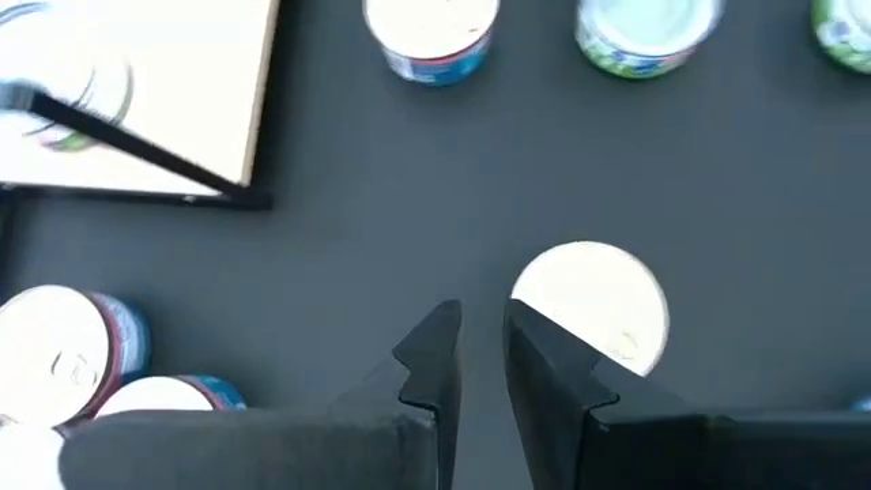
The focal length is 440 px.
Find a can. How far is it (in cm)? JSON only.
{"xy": [430, 33], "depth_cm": 27.8}
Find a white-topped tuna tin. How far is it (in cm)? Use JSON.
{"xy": [56, 59], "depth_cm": 25.4}
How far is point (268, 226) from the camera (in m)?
0.314
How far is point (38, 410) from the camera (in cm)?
25.9
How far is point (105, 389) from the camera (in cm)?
26.7
